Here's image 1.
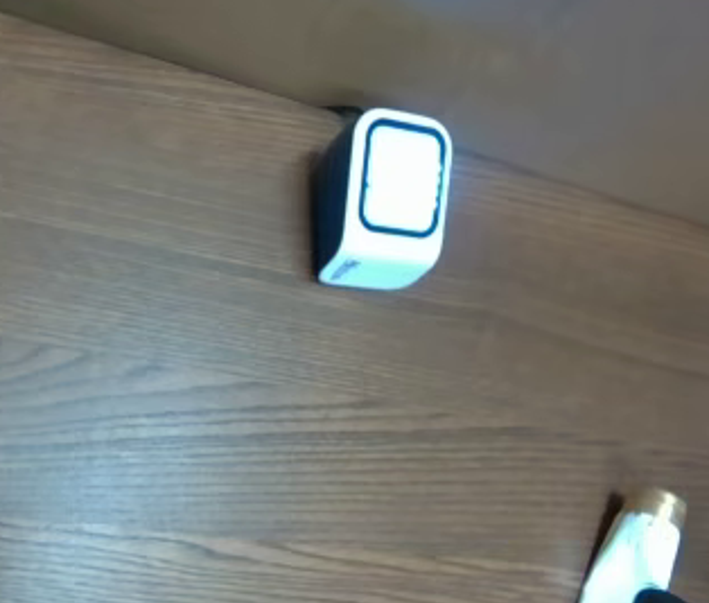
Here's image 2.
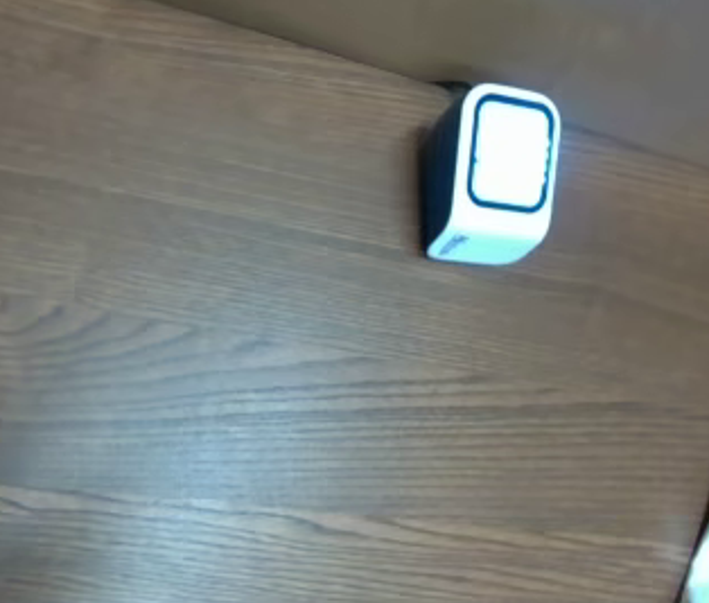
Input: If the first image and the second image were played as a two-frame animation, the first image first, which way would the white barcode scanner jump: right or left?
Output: right
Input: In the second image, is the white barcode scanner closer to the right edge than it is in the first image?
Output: yes
